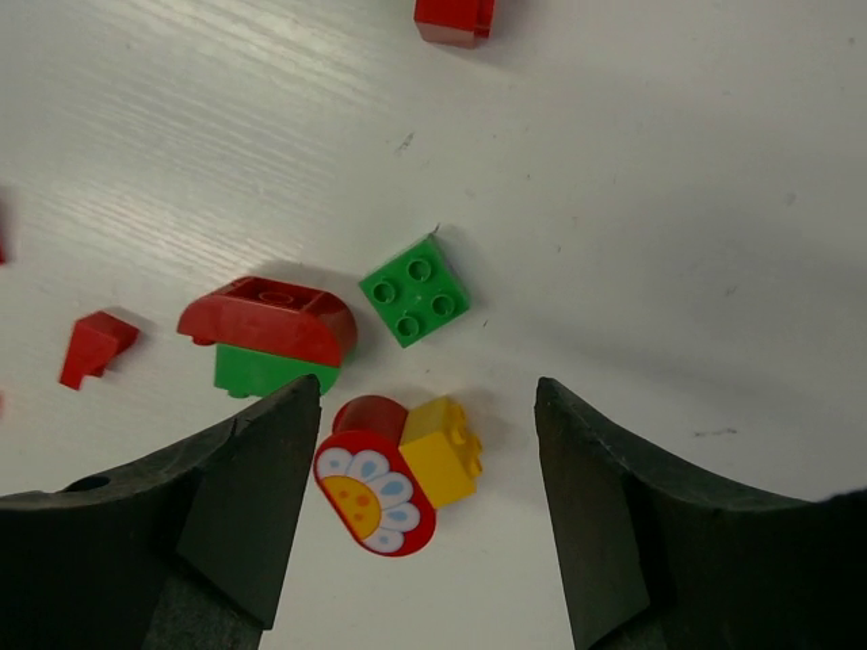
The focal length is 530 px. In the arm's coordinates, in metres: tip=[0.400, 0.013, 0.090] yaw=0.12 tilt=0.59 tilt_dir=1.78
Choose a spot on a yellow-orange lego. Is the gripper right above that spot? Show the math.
Yellow-orange lego: pixel (440, 450)
Where the gripper would land: (441, 325)
Offset right in the image ≈ 0.000 m
Offset up in the image ≈ -0.048 m
Image right, in the arm's axes = (cos(yaw), sin(yaw)) = (cos(0.12), sin(0.12)) = (0.993, 0.120)
Image up, in the arm's axes = (-sin(yaw), cos(yaw)) = (-0.120, 0.993)
Move = offset right * image right + offset up * image up = 0.000 * (0.993, 0.120) + (-0.048) * (-0.120, 0.993) = (0.006, -0.048) m
New position = tip + move = (0.400, 0.013) + (0.006, -0.048) = (0.406, -0.035) m
Length of the move = sqrt(0.006^2 + (-0.048)^2) = 0.048 m
Lined up (within 0.02 m)? 0.048 >= 0.02, so no
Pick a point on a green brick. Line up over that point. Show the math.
Green brick: pixel (416, 294)
Where the gripper would land: (441, 325)
Offset right in the image ≈ -0.010 m
Offset up in the image ≈ 0.012 m
Image right, in the arm's axes = (cos(yaw), sin(yaw)) = (cos(0.12), sin(0.12)) = (0.993, 0.120)
Image up, in the arm's axes = (-sin(yaw), cos(yaw)) = (-0.120, 0.993)
Move = offset right * image right + offset up * image up = -0.010 * (0.993, 0.120) + 0.012 * (-0.120, 0.993) = (-0.011, 0.011) m
New position = tip + move = (0.400, 0.013) + (-0.011, 0.011) = (0.389, 0.024) m
Length of the move = sqrt((-0.011)^2 + 0.011^2) = 0.016 m
Already lined up (within 0.02 m)? 0.016 < 0.02, so yes
